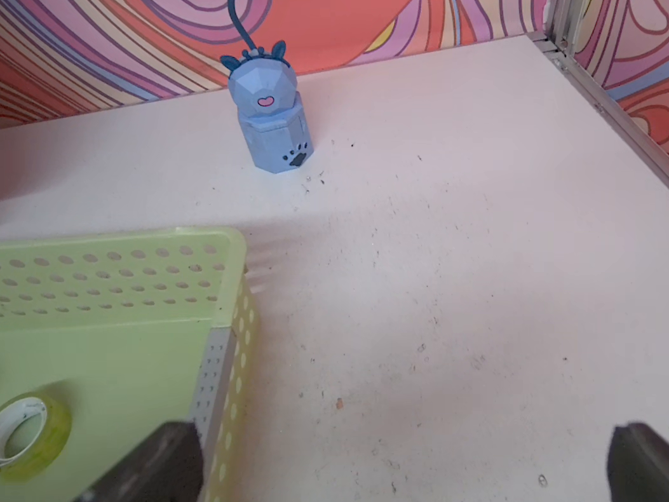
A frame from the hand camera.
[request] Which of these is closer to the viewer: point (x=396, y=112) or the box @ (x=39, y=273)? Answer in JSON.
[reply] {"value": "box @ (x=39, y=273)"}
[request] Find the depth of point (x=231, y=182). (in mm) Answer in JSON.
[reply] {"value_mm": 440}
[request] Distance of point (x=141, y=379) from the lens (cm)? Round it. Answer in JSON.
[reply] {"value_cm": 33}
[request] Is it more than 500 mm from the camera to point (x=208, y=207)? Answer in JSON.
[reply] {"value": false}
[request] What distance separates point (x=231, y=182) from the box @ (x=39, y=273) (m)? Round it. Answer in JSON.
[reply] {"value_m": 0.17}
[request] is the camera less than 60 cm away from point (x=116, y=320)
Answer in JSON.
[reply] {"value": true}
